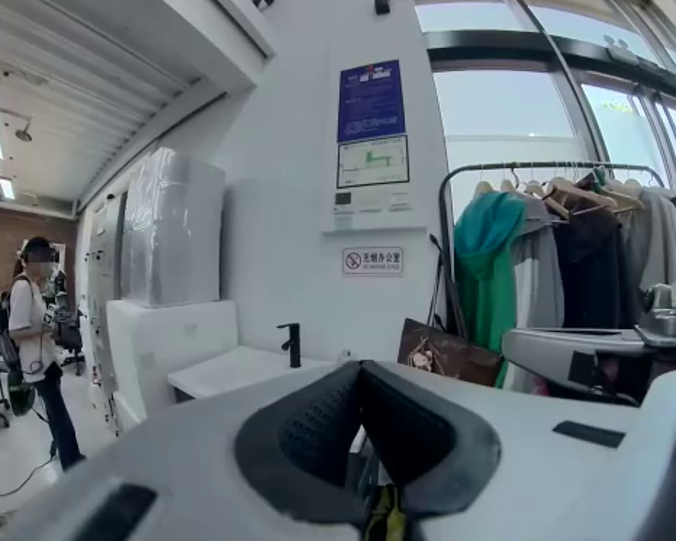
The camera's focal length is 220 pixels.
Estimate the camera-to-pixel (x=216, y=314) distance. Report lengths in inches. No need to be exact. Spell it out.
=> Thirty-eight inches.
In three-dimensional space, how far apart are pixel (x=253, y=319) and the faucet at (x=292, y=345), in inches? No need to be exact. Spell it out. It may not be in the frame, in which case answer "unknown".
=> Thirteen inches.
